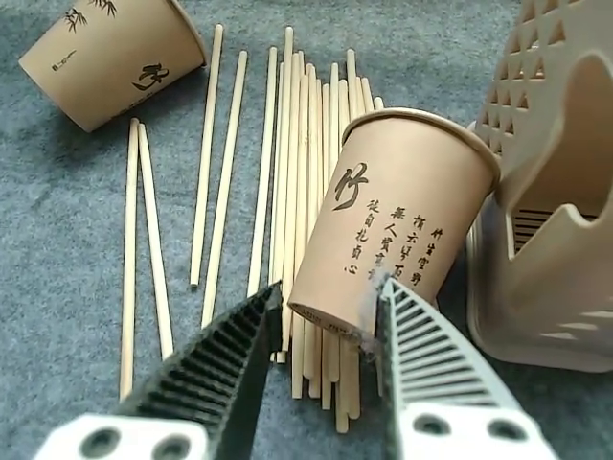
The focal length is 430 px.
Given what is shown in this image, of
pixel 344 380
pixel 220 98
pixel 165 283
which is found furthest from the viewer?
pixel 220 98

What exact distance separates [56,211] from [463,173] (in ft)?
0.732

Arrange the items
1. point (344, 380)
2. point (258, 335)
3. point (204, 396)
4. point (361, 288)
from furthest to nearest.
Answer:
point (344, 380)
point (361, 288)
point (258, 335)
point (204, 396)

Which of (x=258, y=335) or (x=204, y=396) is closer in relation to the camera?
(x=204, y=396)

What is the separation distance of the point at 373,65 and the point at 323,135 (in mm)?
67

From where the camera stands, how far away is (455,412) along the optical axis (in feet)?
0.255

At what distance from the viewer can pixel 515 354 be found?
7.79 inches

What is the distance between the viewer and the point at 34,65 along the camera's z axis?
232mm

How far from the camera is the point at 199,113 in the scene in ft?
0.912

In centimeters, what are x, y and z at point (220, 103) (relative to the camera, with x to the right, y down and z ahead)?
(-5.5, -8.2, 28.0)

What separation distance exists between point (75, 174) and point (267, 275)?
0.137 m

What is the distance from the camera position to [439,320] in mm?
109

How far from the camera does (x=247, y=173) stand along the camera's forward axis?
10.11 inches

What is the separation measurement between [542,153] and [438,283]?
59 millimetres

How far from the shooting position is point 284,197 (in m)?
0.241

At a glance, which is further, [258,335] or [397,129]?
[397,129]

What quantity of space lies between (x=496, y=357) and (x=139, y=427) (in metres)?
0.177

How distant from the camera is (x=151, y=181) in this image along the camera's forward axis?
0.841ft

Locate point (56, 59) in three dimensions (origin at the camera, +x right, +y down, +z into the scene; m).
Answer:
(-0.134, -0.091, 0.232)

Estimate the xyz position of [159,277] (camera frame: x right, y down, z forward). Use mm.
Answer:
(-77, 25, 228)

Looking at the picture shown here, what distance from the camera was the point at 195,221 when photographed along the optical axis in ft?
0.790

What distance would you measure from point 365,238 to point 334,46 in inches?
7.32

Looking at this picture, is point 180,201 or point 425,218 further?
point 180,201
